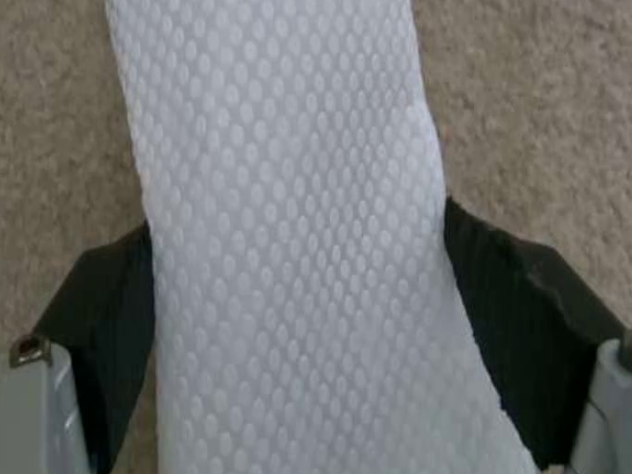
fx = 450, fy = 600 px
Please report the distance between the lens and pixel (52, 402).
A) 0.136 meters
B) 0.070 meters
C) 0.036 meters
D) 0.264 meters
B) 0.070 meters
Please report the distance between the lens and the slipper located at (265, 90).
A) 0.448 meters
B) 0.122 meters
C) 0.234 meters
B) 0.122 meters
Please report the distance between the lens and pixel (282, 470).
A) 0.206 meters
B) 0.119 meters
B) 0.119 meters
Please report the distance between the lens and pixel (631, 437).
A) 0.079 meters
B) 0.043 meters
A) 0.079 meters
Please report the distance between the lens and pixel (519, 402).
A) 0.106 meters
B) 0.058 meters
A) 0.106 meters
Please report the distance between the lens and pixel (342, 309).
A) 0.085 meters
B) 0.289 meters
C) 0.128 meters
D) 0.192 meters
C) 0.128 meters
